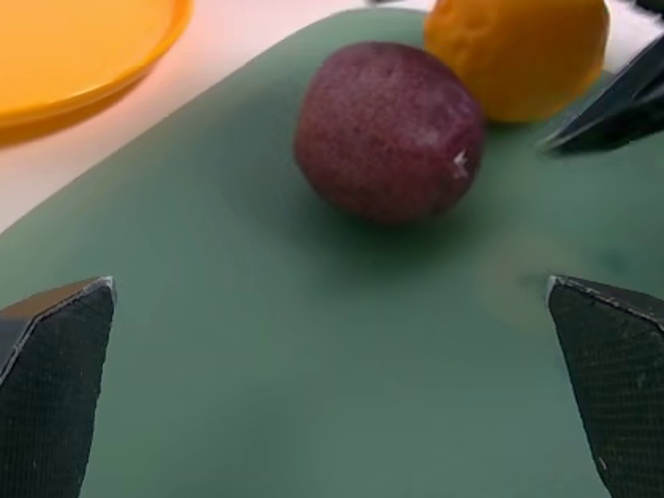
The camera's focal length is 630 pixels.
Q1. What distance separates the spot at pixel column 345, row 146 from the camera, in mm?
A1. About 189 millimetres.

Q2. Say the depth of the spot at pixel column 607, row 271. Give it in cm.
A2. I'd estimate 22.4 centimetres.

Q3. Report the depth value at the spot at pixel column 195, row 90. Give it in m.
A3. Close to 0.266 metres.

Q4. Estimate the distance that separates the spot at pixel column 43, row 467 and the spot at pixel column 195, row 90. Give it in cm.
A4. The distance is about 21.9 centimetres.

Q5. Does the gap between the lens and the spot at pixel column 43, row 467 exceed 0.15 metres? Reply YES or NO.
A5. NO

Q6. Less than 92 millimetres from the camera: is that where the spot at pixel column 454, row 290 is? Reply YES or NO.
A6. NO

